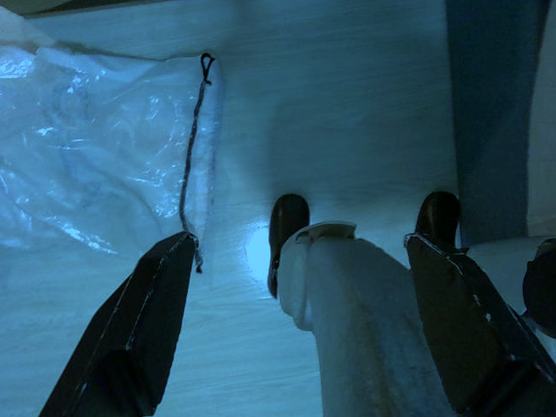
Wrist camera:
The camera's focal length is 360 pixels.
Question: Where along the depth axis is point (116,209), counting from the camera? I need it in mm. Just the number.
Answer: 569

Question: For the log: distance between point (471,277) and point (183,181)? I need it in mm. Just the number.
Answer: 522

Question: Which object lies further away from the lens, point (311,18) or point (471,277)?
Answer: point (311,18)

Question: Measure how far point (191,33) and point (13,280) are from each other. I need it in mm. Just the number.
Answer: 517

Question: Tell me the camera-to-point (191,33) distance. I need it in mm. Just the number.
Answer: 556

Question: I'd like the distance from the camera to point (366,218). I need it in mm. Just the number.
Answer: 616

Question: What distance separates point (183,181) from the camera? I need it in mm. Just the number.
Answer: 561

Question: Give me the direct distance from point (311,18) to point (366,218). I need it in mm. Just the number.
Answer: 343

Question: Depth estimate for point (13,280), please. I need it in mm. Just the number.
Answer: 614

